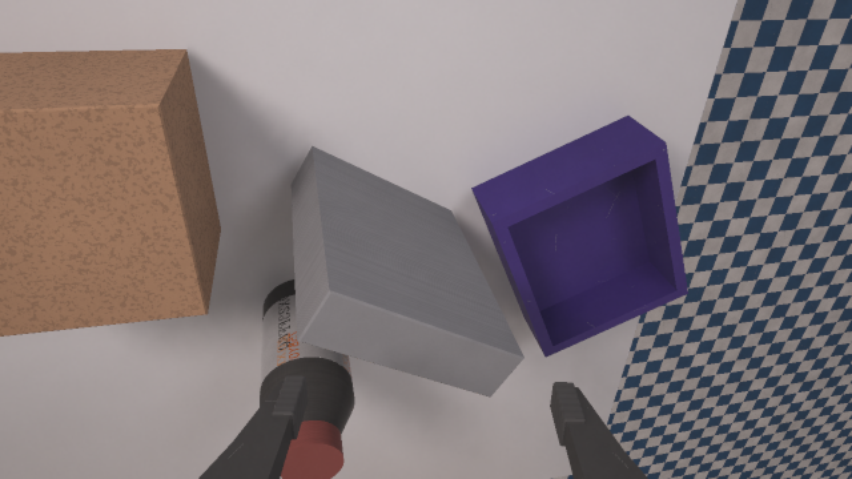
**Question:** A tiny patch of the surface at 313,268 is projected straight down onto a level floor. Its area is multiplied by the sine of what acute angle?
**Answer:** 0°

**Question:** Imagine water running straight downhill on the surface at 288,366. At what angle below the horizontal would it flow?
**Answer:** 90°

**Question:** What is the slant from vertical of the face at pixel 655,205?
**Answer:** 0°

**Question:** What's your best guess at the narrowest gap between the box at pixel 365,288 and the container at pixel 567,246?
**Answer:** 1.6 centimeters

